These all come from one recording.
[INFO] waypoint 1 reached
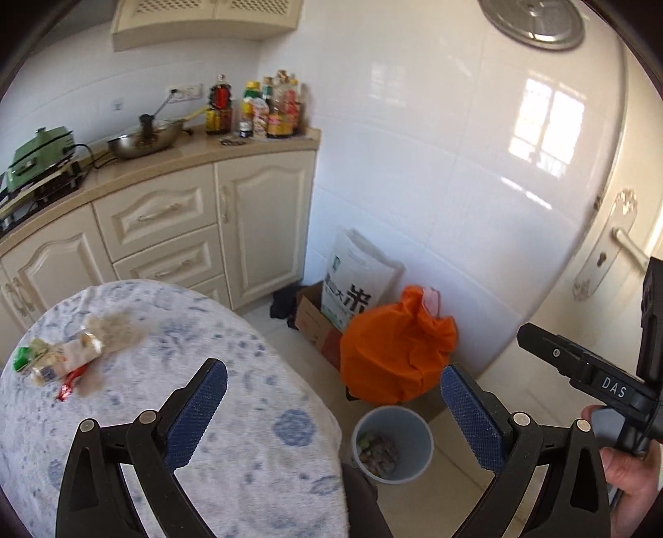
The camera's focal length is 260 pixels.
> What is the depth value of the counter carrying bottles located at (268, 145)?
The counter carrying bottles located at (268, 145) sits about 74.8cm away.
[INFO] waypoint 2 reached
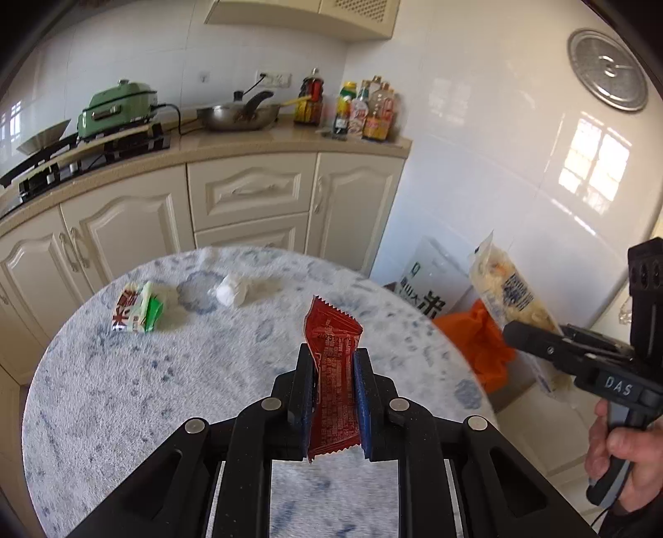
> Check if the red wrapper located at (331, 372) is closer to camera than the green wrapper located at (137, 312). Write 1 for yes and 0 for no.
1
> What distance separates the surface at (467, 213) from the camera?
Its depth is about 76.4cm.
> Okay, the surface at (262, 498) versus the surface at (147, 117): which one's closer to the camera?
The surface at (262, 498) is closest.
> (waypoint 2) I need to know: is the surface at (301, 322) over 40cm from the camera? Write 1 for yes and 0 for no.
0
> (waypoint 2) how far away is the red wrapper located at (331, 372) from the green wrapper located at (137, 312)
It's about 25.1cm.
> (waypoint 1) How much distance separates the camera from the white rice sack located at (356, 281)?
Depth: 84.5cm.
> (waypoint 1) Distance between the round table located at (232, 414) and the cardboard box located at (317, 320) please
Roughly 80.8cm.
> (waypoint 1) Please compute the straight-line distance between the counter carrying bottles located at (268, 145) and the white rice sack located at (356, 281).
That's roughly 55.1cm.
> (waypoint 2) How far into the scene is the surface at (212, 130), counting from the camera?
67.2cm, roughly.
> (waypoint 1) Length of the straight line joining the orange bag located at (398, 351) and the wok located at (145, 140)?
About 105.2cm.
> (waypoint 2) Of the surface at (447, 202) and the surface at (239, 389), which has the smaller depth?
It's the surface at (239, 389).
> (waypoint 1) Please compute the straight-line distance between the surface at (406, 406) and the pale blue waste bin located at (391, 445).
Estimated: 21.7cm.
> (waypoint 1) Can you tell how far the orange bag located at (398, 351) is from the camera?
73.6cm.
